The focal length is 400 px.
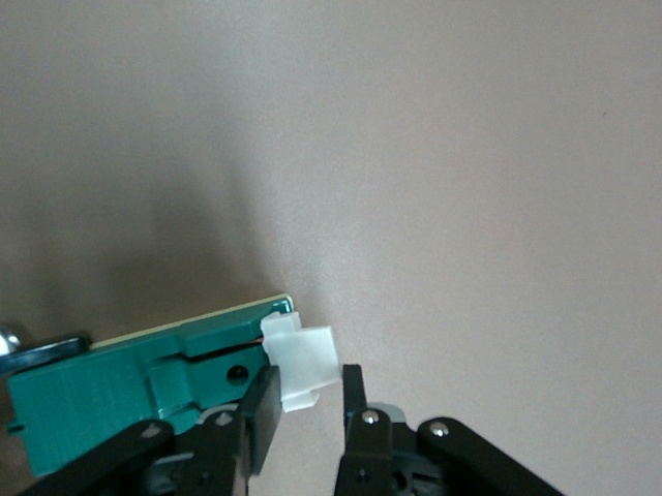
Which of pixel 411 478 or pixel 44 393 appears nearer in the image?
pixel 411 478

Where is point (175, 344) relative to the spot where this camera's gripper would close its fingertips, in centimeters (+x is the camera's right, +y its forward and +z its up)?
(-5.7, 0.6, 1.9)

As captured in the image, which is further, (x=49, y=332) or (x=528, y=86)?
(x=528, y=86)

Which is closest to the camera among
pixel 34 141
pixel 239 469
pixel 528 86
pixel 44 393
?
pixel 239 469

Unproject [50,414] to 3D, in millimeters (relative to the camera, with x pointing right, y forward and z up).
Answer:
(-116, 162, -68)

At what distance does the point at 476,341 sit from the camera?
23.4 centimetres

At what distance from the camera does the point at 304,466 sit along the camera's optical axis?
214 mm

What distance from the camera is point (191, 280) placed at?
0.201 metres

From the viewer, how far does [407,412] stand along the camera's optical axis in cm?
22.6

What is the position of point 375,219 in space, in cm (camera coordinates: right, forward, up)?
(2.3, 22.1, 1.7)

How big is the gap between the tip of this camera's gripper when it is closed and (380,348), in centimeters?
6.9

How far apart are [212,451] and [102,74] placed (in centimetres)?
18.3

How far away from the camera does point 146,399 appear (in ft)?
0.551

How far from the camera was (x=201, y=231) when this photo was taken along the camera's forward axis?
0.202m

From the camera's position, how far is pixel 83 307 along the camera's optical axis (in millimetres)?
190

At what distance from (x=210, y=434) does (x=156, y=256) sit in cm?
11.0

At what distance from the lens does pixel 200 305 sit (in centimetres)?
20.2

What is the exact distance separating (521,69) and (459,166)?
0.241 feet

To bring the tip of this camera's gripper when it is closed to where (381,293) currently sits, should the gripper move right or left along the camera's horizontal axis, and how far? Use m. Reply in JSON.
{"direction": "right", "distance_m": 0.037}

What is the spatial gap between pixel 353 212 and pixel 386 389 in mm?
100

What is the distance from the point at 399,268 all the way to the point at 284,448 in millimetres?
115

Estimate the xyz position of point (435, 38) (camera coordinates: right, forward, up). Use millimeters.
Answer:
(59, 228, 121)

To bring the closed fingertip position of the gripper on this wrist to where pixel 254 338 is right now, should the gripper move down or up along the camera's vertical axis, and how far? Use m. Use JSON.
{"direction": "up", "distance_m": 0.023}

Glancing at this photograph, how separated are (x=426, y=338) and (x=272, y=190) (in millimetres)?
119

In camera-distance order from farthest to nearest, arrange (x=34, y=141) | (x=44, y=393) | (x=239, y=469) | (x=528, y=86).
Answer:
(x=528, y=86) → (x=34, y=141) → (x=44, y=393) → (x=239, y=469)

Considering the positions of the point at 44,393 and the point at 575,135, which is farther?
the point at 575,135

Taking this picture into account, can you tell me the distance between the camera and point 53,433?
0.162 m
